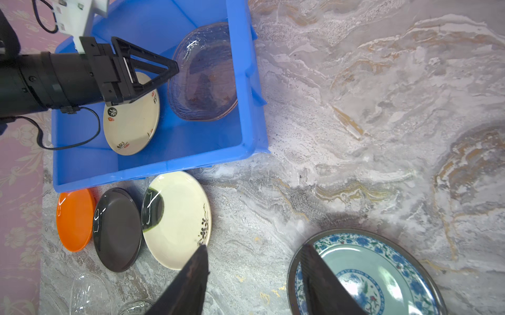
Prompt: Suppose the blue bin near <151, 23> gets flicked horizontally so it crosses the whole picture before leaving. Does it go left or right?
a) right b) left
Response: a

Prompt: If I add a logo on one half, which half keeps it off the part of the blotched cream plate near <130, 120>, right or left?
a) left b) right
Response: b

